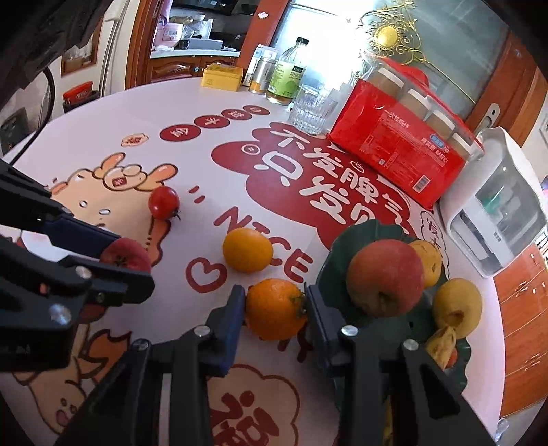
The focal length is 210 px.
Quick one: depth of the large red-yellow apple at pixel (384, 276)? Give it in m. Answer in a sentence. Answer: Relative to the camera, the large red-yellow apple at pixel (384, 276) sits at a depth of 0.129 m.
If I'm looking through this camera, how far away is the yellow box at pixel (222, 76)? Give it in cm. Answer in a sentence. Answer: The distance from the camera to the yellow box at pixel (222, 76) is 39.9 cm.
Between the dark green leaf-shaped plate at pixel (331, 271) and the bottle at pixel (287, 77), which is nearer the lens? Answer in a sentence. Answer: In this photo, of the bottle at pixel (287, 77) and the dark green leaf-shaped plate at pixel (331, 271), the one closer to the camera is the dark green leaf-shaped plate.
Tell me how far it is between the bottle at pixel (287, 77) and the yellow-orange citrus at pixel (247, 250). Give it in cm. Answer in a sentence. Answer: The yellow-orange citrus at pixel (247, 250) lies at a distance from the bottle at pixel (287, 77) of about 47.2 cm.
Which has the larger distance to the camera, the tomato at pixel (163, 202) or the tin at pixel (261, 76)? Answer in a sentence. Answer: Comparing how far the tomato at pixel (163, 202) and the tin at pixel (261, 76) are from the camera, the farther is the tin.
